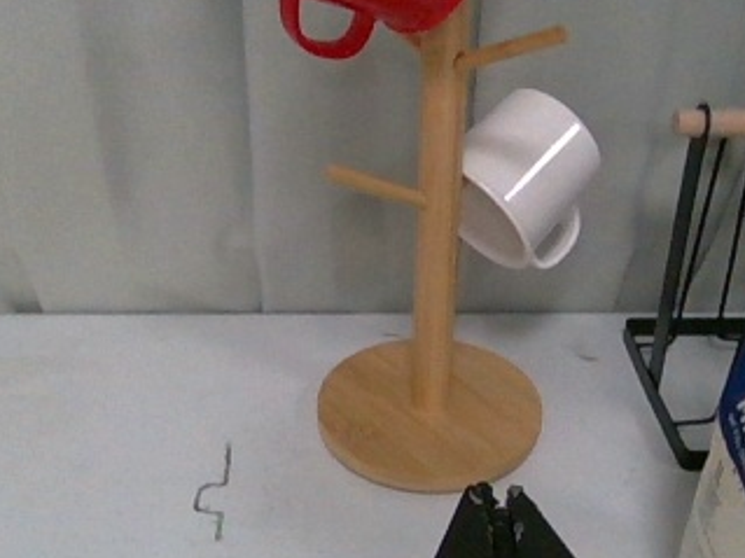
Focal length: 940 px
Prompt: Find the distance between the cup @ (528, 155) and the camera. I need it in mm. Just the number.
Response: 463

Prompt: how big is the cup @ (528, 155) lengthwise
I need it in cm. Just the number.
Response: 9.1

